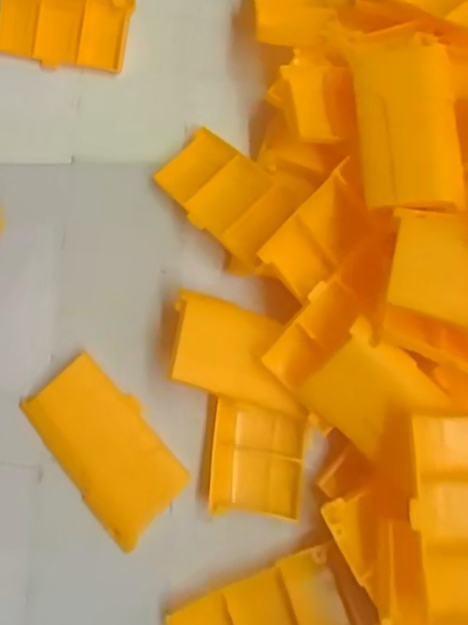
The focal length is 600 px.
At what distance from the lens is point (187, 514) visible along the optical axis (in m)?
0.258

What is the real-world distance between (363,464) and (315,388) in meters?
0.038

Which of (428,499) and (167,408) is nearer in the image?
(428,499)

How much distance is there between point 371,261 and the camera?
0.804ft

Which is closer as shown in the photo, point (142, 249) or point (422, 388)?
point (422, 388)

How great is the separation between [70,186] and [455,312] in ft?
0.534

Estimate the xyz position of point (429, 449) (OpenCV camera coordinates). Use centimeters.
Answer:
(6.0, 3.9, 21.7)

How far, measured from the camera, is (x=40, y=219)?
0.258m

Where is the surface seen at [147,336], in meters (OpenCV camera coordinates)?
(-0.037, 0.007, 0.259)

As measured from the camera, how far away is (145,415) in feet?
0.846

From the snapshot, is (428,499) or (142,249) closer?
(428,499)

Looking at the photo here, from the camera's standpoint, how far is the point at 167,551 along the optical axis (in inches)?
10.03

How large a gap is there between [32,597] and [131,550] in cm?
3.9

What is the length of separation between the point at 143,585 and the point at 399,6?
0.820 feet

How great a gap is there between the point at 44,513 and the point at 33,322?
0.070 meters

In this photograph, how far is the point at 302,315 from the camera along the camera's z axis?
0.235 m

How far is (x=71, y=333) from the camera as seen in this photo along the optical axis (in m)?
0.255

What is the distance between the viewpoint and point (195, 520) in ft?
0.845

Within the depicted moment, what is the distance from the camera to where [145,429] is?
0.254 metres

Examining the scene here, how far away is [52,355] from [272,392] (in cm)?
9.0

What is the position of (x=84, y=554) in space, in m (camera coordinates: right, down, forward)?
(-0.058, 0.085, 0.250)
